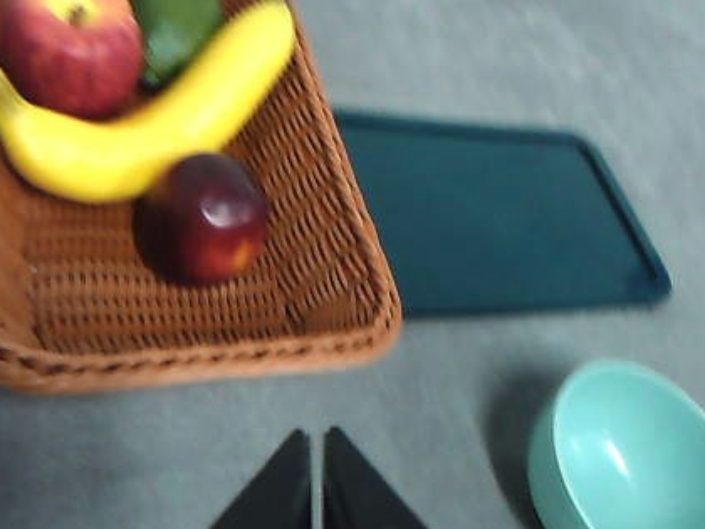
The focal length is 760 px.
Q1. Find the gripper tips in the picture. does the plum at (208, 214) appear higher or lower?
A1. higher

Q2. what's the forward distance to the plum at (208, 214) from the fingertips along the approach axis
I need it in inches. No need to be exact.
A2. 9

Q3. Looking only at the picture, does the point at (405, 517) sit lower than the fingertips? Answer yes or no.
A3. yes

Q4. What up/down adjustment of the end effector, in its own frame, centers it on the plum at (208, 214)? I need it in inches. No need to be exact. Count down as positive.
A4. 1

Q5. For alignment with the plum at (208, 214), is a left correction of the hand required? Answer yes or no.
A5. yes

